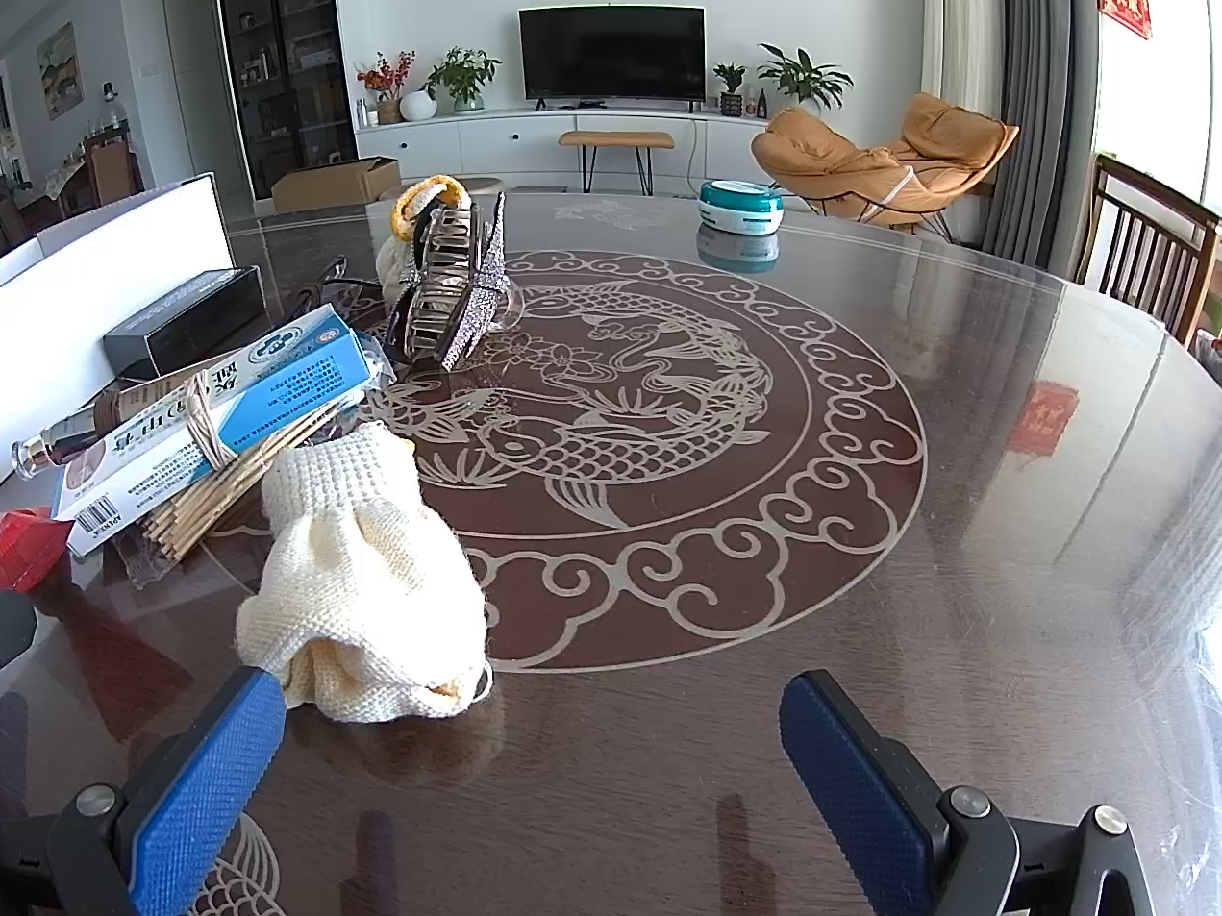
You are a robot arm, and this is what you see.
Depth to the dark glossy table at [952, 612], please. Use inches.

6.1 inches

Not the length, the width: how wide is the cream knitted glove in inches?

2.1 inches

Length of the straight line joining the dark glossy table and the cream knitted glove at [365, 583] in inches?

7.0 inches

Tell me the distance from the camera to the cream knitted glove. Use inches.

5.0 inches

